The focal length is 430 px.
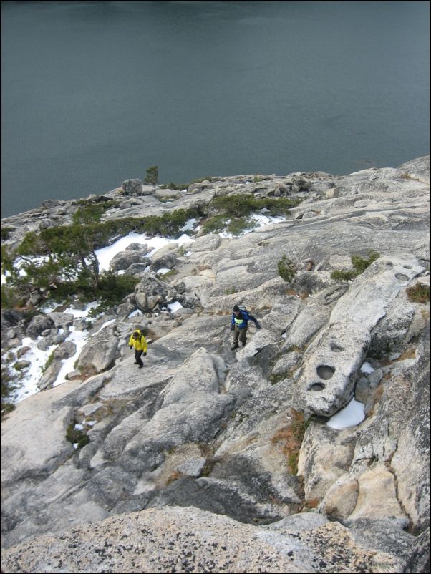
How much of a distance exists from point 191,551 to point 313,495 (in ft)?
11.3

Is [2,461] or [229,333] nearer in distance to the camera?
[2,461]

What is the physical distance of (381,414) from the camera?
11180 mm

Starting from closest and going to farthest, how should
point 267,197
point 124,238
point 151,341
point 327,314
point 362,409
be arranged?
point 362,409 < point 327,314 < point 151,341 < point 124,238 < point 267,197

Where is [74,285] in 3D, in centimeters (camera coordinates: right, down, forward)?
(-903, -11, 2719)

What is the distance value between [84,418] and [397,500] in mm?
10889

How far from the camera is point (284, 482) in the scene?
1127 centimetres

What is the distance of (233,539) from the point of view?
29.7ft

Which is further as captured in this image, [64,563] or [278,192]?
[278,192]

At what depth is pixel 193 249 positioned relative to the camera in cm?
3173

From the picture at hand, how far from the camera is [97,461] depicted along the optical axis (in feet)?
44.4

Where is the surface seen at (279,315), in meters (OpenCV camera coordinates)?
(2.85, 1.26, 18.91)

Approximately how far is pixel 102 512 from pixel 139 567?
3.25 metres

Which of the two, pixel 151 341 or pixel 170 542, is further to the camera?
pixel 151 341

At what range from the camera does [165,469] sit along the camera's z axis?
1249 cm

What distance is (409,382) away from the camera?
11.4 meters

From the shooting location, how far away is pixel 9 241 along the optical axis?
44.0m

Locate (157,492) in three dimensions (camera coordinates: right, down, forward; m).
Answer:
(-1.61, 5.67, 11.77)

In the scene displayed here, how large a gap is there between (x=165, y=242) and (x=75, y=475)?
2357 cm

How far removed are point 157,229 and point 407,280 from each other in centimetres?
2429

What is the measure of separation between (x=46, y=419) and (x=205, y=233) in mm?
22380

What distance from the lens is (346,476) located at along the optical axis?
10.5 meters

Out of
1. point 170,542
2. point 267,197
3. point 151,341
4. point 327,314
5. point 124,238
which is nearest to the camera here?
point 170,542
